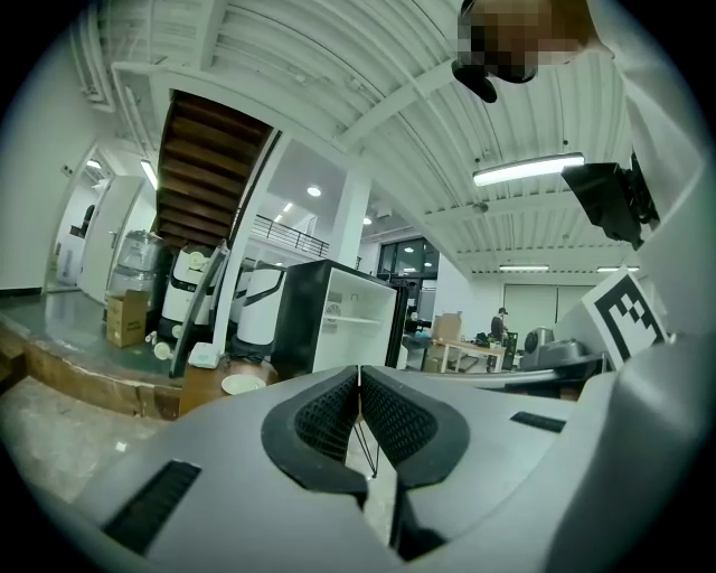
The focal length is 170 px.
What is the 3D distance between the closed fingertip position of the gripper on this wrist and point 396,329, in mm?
865

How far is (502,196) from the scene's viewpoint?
2.256 metres

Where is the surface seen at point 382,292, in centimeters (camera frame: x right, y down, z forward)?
(13.9, 3.3, 95.8)

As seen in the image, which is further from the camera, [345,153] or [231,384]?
[345,153]

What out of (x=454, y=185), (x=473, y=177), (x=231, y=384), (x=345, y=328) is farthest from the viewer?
(x=454, y=185)

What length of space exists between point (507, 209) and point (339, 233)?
9.699 feet

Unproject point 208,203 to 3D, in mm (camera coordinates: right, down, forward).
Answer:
(-2551, -1440, 2178)

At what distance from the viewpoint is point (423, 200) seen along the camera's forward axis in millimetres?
3041

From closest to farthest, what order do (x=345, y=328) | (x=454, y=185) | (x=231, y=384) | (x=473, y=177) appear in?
(x=231, y=384), (x=345, y=328), (x=473, y=177), (x=454, y=185)

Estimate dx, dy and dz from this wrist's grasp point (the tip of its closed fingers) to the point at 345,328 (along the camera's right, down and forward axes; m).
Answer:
(-0.081, 0.191, 0.867)

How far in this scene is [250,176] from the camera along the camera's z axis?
209.1 centimetres

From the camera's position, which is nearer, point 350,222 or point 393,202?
point 350,222

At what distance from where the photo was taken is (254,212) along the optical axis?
1515mm

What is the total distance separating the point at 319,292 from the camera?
607 millimetres

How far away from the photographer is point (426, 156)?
6.552 ft

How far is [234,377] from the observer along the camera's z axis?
1.980 feet

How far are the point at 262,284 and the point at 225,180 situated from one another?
193.2 cm

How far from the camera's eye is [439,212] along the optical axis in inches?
127.47

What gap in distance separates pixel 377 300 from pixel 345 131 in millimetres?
2340

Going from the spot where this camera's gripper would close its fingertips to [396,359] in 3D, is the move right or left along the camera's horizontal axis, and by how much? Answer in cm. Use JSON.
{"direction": "right", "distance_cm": 21.3}

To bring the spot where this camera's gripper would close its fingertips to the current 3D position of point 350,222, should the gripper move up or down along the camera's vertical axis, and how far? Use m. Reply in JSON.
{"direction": "up", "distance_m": 0.845}

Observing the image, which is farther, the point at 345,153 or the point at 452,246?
the point at 452,246

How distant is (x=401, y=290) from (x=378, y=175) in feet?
7.398

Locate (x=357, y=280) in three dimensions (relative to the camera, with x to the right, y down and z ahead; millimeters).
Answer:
(-1, -31, 784)

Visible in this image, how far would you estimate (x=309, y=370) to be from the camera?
566 mm

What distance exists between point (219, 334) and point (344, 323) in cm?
126.9

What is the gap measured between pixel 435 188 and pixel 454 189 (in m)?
0.340
